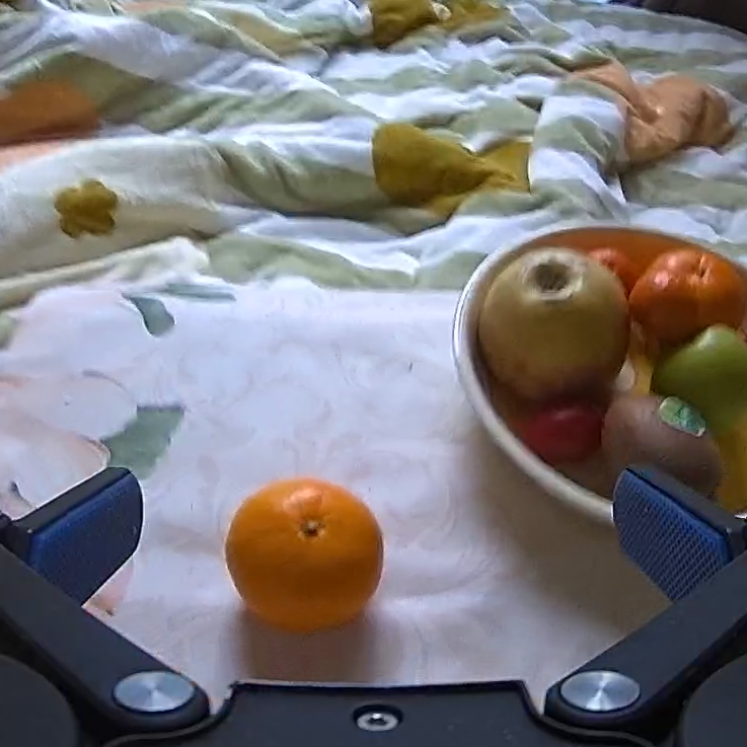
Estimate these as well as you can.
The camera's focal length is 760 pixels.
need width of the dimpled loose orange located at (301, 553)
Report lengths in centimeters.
5.7 centimeters
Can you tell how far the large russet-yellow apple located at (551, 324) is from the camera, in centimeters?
31.8 centimeters
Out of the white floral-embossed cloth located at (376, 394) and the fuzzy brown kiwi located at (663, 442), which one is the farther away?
the white floral-embossed cloth
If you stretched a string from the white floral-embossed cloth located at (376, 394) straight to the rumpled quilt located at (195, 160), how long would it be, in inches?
18.6 inches
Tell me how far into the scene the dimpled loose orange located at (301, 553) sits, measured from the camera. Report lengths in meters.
0.247 meters
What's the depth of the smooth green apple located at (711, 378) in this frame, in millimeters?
306 millimeters
